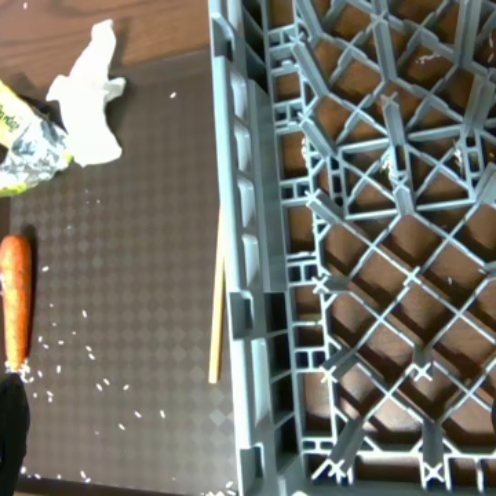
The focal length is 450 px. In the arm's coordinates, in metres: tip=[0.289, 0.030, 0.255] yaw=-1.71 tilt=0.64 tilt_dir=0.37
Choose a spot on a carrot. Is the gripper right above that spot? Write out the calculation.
Carrot: at (14, 255)
Spot straight below the gripper: (384, 333)
Offset right in the image ≈ -0.356 m
Offset up in the image ≈ 0.065 m
Image right, in the arm's axes = (cos(yaw), sin(yaw)) = (cos(-1.71), sin(-1.71)) = (-0.139, -0.990)
Image up, in the arm's axes = (-sin(yaw), cos(yaw)) = (0.990, -0.139)
Move = offset right × image right + offset up × image up = -0.356 × (-0.139, -0.990) + 0.065 × (0.990, -0.139) = (0.114, 0.343) m
New position = tip + move = (0.289, 0.030) + (0.114, 0.343) = (0.403, 0.373) m
Distance to move = √(0.114² + 0.343²) = 0.361 m
Lined up (within 0.02 m)? 0.361 ≥ 0.02, so no
